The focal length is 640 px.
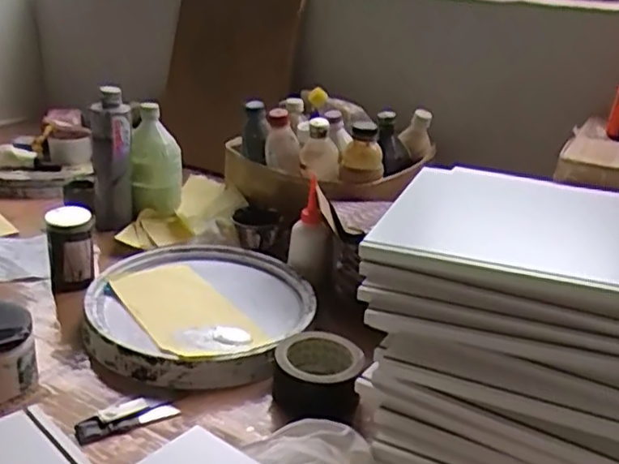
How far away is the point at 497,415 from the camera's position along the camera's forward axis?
0.590 metres

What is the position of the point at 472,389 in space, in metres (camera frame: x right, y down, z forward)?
(0.153, 0.148, 0.600)

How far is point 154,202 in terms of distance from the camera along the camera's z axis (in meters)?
0.975

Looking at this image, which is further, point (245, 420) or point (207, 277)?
point (207, 277)

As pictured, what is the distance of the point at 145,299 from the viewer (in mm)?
818

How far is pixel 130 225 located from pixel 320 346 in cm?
40.0

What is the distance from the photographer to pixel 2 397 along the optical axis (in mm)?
651

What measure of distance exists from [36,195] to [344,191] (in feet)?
1.597

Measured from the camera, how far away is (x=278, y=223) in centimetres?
92.9

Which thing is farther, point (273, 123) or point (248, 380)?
point (273, 123)

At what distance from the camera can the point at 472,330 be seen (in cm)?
60.5

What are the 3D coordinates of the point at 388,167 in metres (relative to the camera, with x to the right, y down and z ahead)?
(0.116, -0.094, 0.934)

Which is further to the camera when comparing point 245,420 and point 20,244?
point 20,244

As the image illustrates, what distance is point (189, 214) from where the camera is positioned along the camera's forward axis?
1.044 m

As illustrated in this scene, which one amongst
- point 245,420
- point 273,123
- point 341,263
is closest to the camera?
point 245,420

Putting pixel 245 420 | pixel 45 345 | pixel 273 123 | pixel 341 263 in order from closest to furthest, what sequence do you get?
pixel 245 420, pixel 45 345, pixel 341 263, pixel 273 123

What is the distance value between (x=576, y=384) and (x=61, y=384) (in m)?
0.519

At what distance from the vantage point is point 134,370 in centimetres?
68.8

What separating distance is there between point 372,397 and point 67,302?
0.418 meters

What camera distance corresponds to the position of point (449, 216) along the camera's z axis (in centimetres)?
81.8

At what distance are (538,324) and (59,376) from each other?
1.637ft

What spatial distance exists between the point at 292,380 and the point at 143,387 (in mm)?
161

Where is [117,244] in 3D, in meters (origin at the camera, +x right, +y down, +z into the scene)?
(-0.276, 0.018, 0.919)
